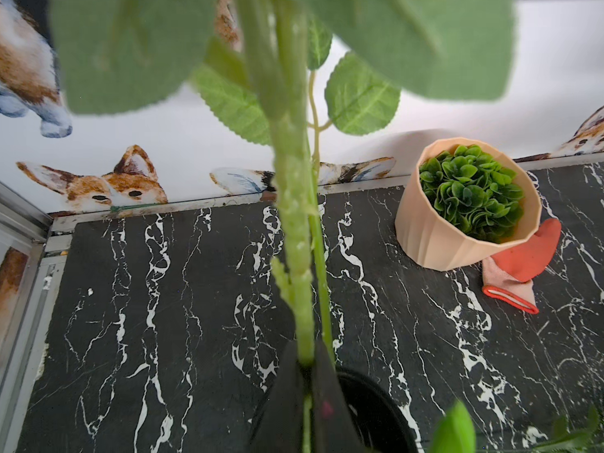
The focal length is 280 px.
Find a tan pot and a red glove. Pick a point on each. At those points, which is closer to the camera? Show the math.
Tan pot: pixel (434, 242), depth ~ 30.6 cm
Red glove: pixel (510, 269), depth ~ 36.9 cm
Compare the depths: 30.6 < 36.9
Closer to the camera: tan pot
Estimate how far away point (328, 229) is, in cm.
39.9
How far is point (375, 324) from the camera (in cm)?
33.8
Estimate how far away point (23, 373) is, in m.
0.30
